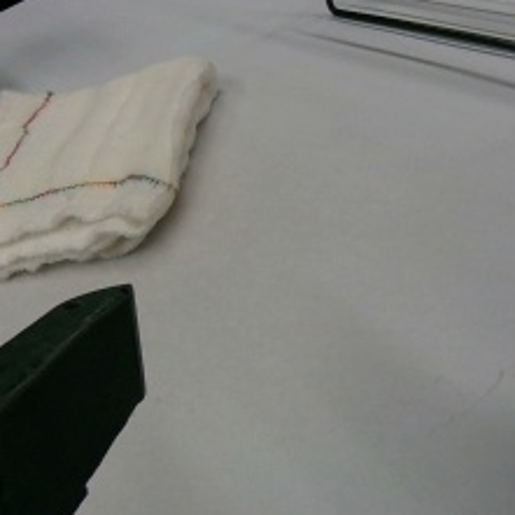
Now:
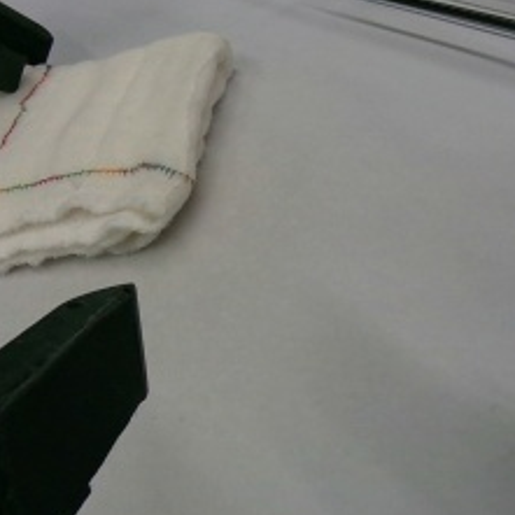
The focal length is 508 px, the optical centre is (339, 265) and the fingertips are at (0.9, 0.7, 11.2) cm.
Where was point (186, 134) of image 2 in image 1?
[170, 147]
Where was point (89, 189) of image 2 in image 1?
[82, 200]
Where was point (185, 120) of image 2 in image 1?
[169, 134]
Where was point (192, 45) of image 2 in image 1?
[179, 69]
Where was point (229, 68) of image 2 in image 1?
[214, 89]
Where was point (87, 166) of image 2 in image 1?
[81, 180]
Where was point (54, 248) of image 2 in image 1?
[49, 254]
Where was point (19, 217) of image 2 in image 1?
[19, 228]
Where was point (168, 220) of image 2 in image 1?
[152, 225]
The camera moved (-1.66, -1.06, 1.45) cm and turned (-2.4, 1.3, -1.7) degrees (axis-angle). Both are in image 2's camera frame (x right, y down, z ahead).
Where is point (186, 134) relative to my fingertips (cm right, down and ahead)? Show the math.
In image 1: (170, 147)
Lens distortion: small
Without the rotation = (170, 147) rotated by (2.4, -1.3, 1.7) degrees = (159, 118)
Disparity in x = 159 - 186 = -27 px
Pixels from centre = 159 - 339 = -180 px
Depth = (focal length * move right - pixels from centre * move ahead) / disparity = (508 * (-1.66) - (-180) * 1.45) / (-27) = (-843.28 - (-261)) / (-27) = -582.28 / (-27) = 21.6 cm
Right of the camera = (x - centre x) * depth / focal length = (186 - 339) * 21.6 / 508 = -6.5 cm
Down from the camera = (y - centre y) * depth / focal length = (134 - 265) * 21.6 / 508 = -5.6 cm
From the fingertips = (right, down, depth) - fingertips = (-6.5, -5.6, 21.6) - (0.9, 0.7, 11.2) = (-7.4, -6.3, 10.4) cm
Would closing now pinch that exact spot? no
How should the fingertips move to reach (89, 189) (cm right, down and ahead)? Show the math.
In image 1: (82, 200)
Lens distortion: small
Without the rotation = (82, 200) rotated by (2.4, -1.3, 1.7) degrees = (68, 169)
Disparity in x = 68 - 89 = -21 px
Pixels from centre = 68 - 339 = -271 px
Depth = (focal length * move right - pixels from centre * move ahead) / disparity = (508 * (-1.66) - (-271) * 1.45) / (-21) = (-843.28 - (-392.95)) / (-21) = -450.33 / (-21) = 21.4 cm
Right of the camera = (x - centre x) * depth / focal length = (89 - 339) * 21.4 / 508 = -10.5 cm
Down from the camera = (y - centre y) * depth / focal length = (189 - 265) * 21.4 / 508 = -3.2 cm
From the fingertips = (right, down, depth) - fingertips = (-10.5, -3.2, 21.4) - (0.9, 0.7, 11.2) = (-11.4, -3.9, 10.2) cm
Would closing now pinch that exact spot? no
